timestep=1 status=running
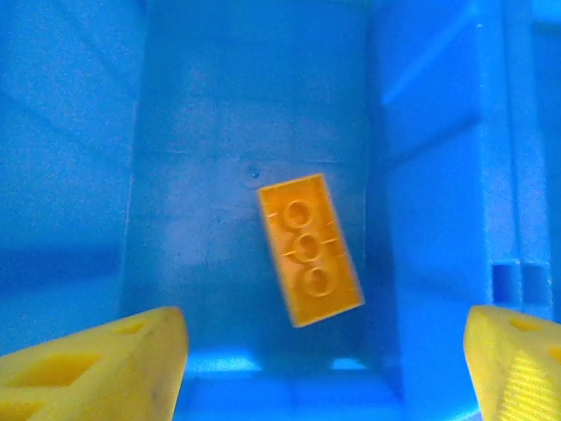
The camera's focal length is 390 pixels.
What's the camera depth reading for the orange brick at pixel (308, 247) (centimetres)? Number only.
18.8
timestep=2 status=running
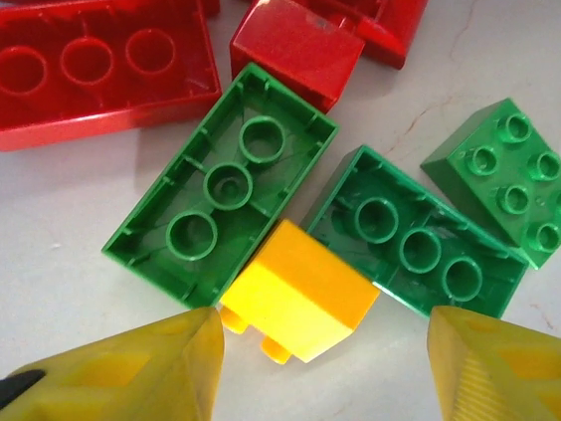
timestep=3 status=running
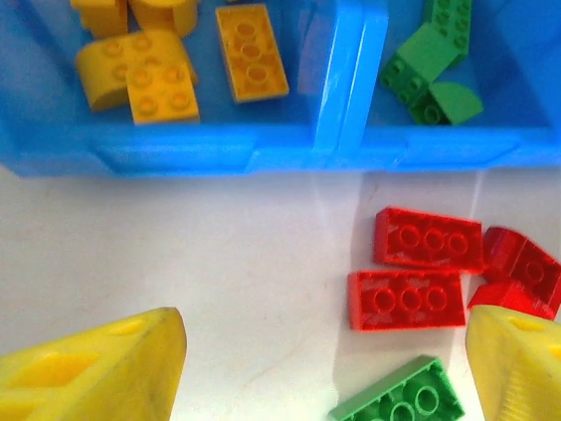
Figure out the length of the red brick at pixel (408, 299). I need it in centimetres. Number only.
6.7
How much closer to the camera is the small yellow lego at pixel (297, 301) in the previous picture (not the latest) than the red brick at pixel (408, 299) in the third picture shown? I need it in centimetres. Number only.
12.1
